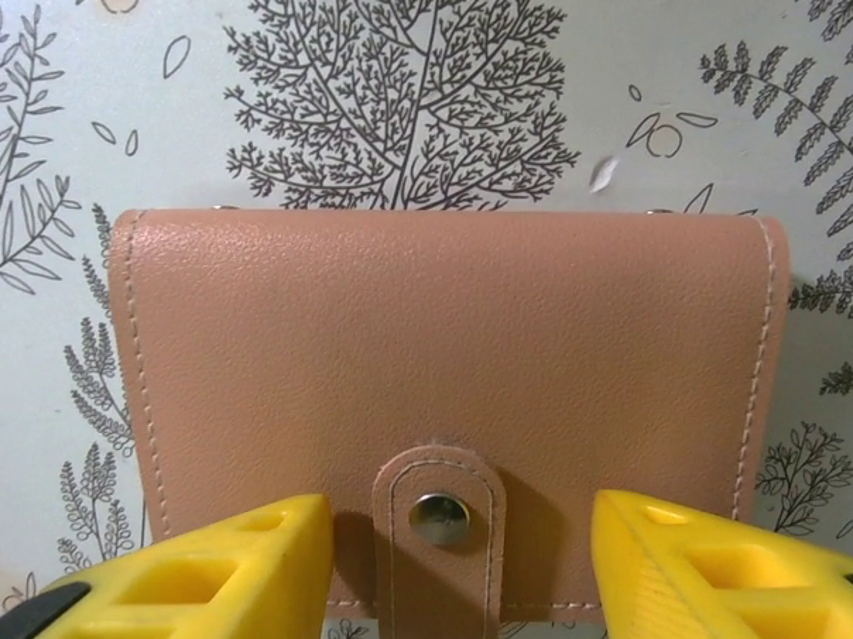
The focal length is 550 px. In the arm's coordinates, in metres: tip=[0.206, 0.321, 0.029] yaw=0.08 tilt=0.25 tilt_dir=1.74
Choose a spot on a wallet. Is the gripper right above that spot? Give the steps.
Wallet: pixel (454, 373)
Where the gripper would land: (463, 518)
Offset right in the image: about -0.001 m
Offset up in the image: about 0.026 m
Image right, in the arm's axes = (cos(yaw), sin(yaw)) = (cos(0.08), sin(0.08)) = (0.997, 0.080)
Image up, in the arm's axes = (-sin(yaw), cos(yaw)) = (-0.080, 0.997)
Move = offset right * image right + offset up * image up = -0.001 * (0.997, 0.080) + 0.026 * (-0.080, 0.997) = (-0.003, 0.026) m
New position = tip + move = (0.206, 0.321) + (-0.003, 0.026) = (0.203, 0.347) m
Distance to move = sqrt((-0.003)^2 + 0.026^2) = 0.026 m
Lined up (within 0.02 m)? 0.026 >= 0.02, so no
